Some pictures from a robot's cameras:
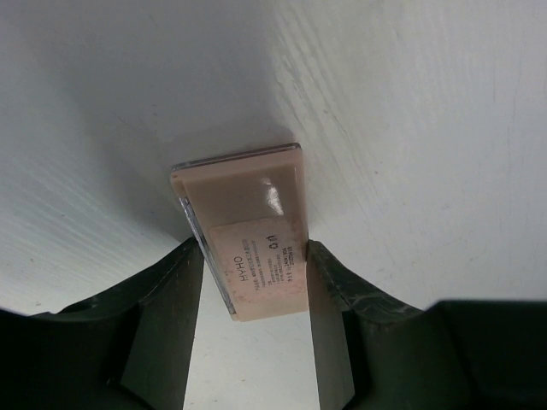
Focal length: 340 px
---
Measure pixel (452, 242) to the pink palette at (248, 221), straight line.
0.131 m.
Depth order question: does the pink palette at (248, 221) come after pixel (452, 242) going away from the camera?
No.
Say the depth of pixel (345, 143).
0.127 m.
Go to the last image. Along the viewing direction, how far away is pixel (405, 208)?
0.162 m.
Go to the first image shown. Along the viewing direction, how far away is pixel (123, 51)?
0.090 m.
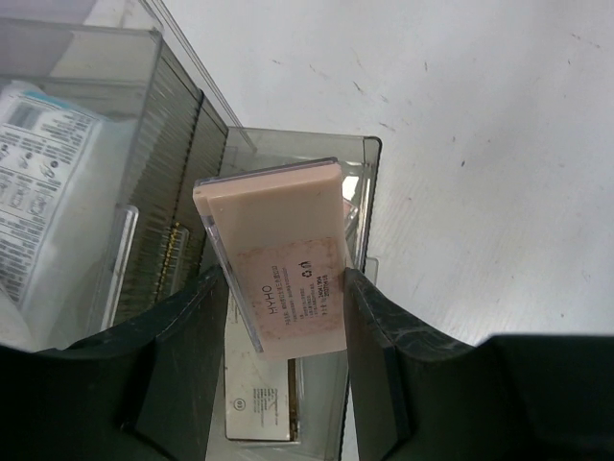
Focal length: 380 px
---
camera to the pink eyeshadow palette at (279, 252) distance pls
0.131 m.
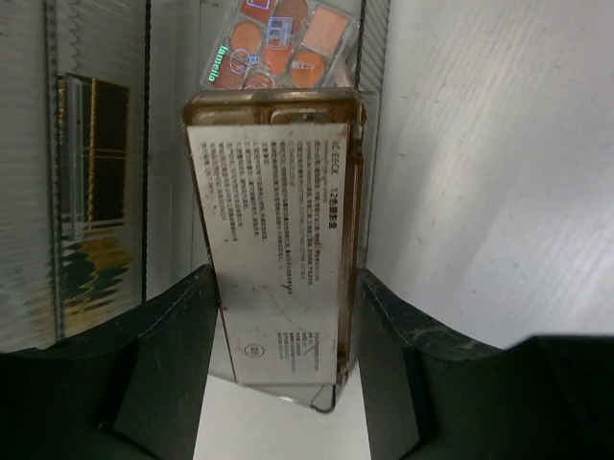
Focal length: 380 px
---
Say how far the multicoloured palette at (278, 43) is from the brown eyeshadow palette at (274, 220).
0.121 m.
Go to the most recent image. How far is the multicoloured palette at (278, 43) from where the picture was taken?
0.197 m.
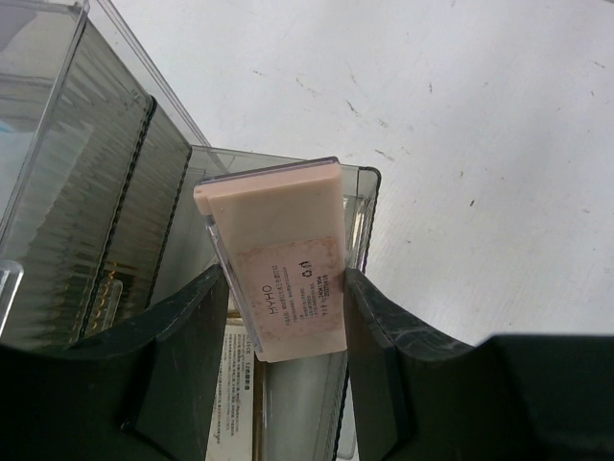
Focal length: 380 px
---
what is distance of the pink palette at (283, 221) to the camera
0.121 m.
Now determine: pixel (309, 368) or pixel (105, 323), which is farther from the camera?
Pixel (309, 368).
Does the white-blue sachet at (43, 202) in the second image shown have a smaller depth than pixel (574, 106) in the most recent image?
Yes.
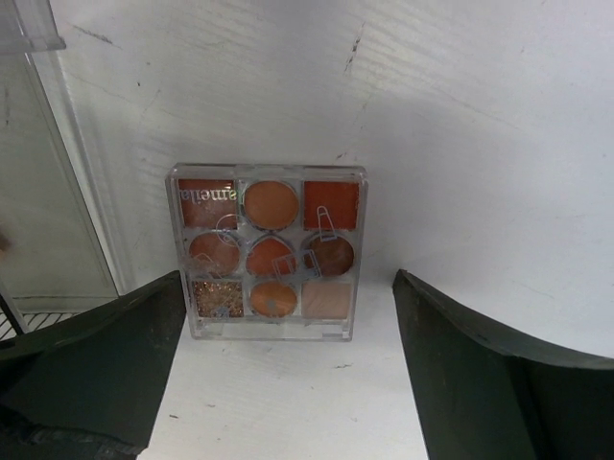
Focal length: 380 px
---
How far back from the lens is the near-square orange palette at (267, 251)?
0.134 m.
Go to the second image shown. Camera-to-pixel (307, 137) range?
0.326 m.
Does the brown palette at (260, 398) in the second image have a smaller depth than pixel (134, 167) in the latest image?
No.
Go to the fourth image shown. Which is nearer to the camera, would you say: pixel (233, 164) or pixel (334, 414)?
Pixel (334, 414).
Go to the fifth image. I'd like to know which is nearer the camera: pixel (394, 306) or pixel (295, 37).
Pixel (295, 37).
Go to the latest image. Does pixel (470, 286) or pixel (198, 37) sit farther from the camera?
Pixel (470, 286).
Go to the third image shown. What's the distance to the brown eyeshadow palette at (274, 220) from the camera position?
0.124 m.
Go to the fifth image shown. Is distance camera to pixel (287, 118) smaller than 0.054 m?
No.
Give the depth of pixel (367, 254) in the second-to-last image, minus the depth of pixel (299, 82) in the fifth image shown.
0.140 m.
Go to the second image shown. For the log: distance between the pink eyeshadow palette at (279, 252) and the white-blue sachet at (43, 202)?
0.125 m.
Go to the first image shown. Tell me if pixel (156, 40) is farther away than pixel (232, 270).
No.
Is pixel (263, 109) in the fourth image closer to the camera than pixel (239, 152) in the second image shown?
Yes.
